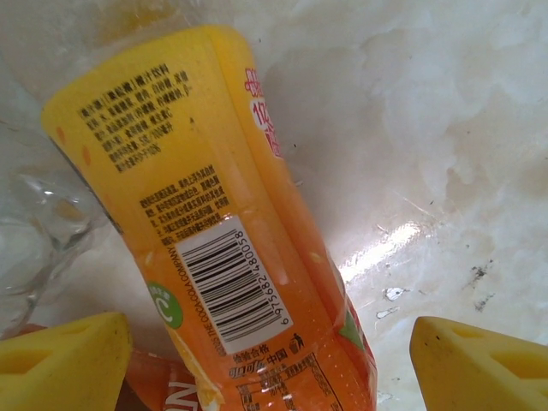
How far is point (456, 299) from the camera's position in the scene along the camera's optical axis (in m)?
0.155

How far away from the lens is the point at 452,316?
157 millimetres

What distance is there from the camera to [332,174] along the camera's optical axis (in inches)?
5.51

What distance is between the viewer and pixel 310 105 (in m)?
0.134

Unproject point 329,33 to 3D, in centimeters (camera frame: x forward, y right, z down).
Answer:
(12.8, 2.3, -6.7)

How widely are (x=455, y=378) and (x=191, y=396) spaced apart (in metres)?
0.096

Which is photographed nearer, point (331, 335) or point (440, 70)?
point (331, 335)

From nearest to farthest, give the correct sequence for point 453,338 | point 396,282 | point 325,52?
point 453,338
point 325,52
point 396,282

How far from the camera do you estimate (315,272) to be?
93mm

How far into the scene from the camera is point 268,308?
0.283 ft

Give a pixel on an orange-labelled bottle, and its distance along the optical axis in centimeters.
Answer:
(214,214), 8.1 centimeters

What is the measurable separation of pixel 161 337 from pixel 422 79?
0.158 m

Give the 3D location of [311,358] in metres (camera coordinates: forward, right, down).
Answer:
(0.091, 0.012, 0.040)

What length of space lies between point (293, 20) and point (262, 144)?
6.8 centimetres

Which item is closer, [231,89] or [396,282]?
[231,89]

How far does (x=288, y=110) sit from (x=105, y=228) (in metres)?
0.090

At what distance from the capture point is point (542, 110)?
0.452ft

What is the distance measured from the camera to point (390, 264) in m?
0.150
